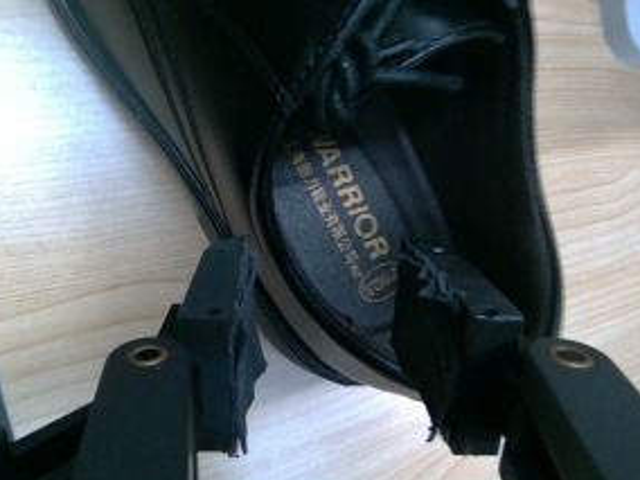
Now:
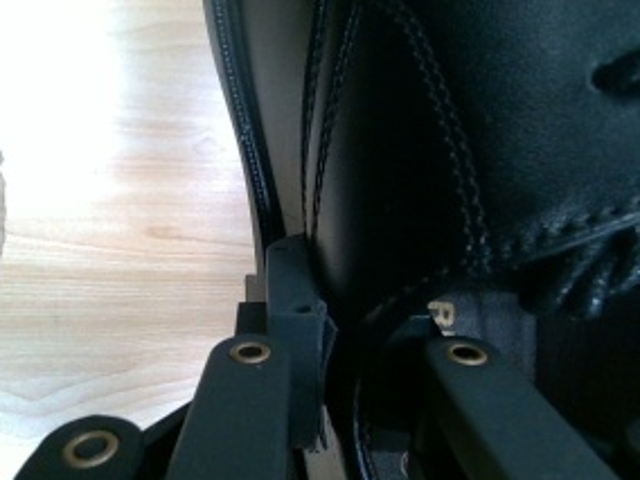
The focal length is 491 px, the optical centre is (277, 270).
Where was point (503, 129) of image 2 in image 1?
moved
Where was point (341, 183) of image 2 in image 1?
moved
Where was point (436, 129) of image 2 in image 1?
moved
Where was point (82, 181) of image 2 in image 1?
out of view
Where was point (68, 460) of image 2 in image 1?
on the gripper
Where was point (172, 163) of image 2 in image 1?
out of view
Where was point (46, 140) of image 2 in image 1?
out of view
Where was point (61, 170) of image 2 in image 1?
out of view
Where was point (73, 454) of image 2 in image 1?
on the gripper
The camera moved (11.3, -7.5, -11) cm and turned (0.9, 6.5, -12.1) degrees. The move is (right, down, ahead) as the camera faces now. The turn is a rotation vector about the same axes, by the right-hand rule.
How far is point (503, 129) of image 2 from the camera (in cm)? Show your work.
In image 1: it moved, so can't triangulate
Depth: about 6.6 cm
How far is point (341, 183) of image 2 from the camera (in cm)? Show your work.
In image 1: it moved, so can't triangulate
Depth: about 8.2 cm
